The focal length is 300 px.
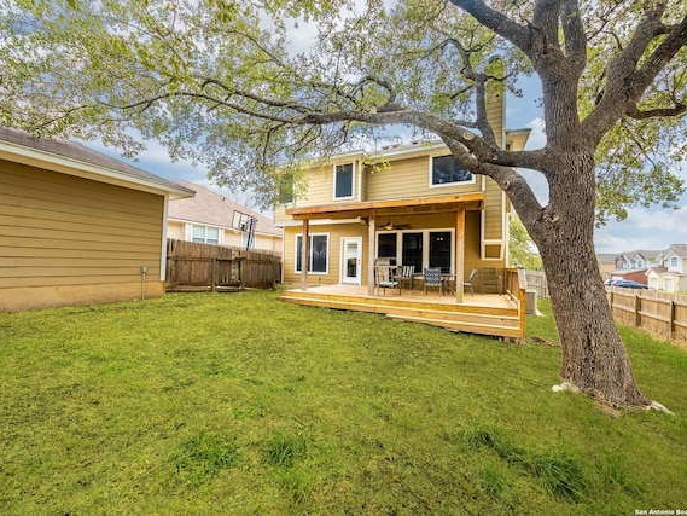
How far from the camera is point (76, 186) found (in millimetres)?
6526

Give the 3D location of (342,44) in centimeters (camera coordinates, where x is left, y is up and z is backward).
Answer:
(1, 446, -619)

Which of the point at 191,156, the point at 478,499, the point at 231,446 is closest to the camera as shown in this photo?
the point at 478,499

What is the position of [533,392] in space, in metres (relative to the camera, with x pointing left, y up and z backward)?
(-2.29, -1.61, -3.49)

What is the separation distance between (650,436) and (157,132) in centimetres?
942

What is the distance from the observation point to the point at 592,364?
3.45 meters

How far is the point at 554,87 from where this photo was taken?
383 cm

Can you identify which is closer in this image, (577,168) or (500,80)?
(577,168)

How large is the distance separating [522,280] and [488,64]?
4.80 m

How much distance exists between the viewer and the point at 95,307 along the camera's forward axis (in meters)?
6.45

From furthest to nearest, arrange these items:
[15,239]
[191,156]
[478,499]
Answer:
[191,156] > [15,239] > [478,499]

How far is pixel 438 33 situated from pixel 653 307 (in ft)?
27.9

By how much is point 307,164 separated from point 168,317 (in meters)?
7.43

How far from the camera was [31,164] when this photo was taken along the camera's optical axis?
19.0 ft

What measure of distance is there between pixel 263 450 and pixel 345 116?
4961 millimetres

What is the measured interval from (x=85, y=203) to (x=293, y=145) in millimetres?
4751

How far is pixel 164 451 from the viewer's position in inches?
85.9

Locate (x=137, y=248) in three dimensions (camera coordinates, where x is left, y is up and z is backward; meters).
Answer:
(5.17, 0.25, -7.62)

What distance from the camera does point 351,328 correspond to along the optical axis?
19.9 ft

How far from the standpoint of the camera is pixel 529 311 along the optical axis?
9018 millimetres

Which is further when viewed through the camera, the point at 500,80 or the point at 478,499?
the point at 500,80

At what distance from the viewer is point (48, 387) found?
303cm
